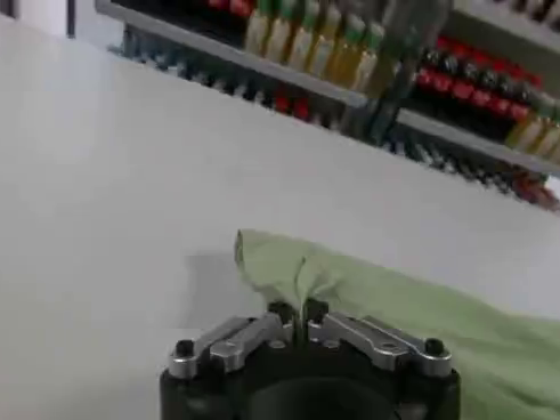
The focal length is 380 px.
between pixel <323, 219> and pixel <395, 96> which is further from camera pixel <395, 96>
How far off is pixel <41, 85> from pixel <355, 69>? 1013 mm
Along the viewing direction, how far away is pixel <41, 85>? 391 mm
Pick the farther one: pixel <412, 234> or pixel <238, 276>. pixel <412, 234>
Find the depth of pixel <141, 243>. 251 mm
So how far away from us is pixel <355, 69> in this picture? 1216 mm
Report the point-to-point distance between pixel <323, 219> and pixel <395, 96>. 907 mm
